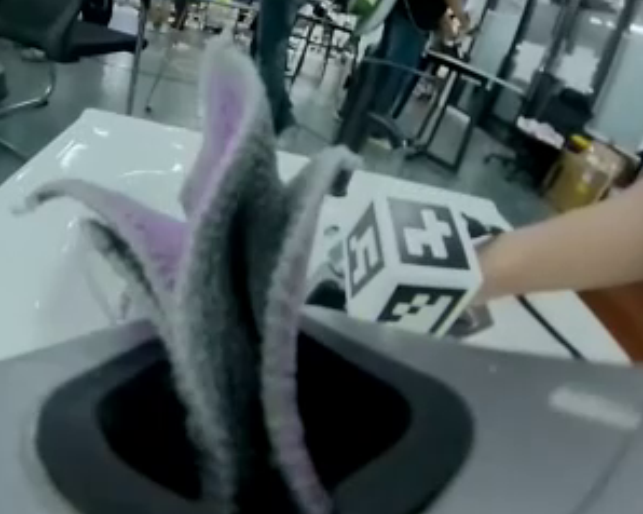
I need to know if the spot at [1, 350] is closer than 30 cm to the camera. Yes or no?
Yes.

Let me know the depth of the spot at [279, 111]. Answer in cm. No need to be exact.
The range from the camera to the spot at [279, 111] is 137 cm.

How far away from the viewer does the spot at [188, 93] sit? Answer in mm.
The range from the camera to the spot at [188, 93] is 1834 mm.

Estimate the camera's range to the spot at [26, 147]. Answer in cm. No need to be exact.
The depth of the spot at [26, 147] is 83 cm.

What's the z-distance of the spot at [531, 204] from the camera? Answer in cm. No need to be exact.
The range from the camera to the spot at [531, 204] is 277 cm.

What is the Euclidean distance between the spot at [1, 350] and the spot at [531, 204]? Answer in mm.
The real-world distance between the spot at [1, 350] and the spot at [531, 204] is approximately 3353 mm.

